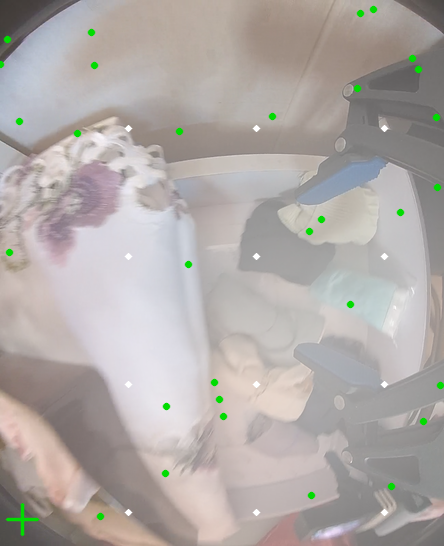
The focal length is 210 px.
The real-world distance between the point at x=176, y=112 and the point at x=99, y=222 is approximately 14.7 cm.
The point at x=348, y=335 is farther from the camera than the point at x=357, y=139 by 23.7 cm.
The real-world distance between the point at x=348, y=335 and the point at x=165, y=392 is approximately 29.0 cm.
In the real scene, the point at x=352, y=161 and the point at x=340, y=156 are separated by 0.9 cm, point to point.
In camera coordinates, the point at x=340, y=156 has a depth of 6.8 cm.
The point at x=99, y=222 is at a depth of 9.6 cm.
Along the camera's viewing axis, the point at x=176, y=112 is 15.3 cm out.
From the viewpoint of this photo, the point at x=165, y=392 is 11.4 cm away.
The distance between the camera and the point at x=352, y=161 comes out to 6.2 cm.
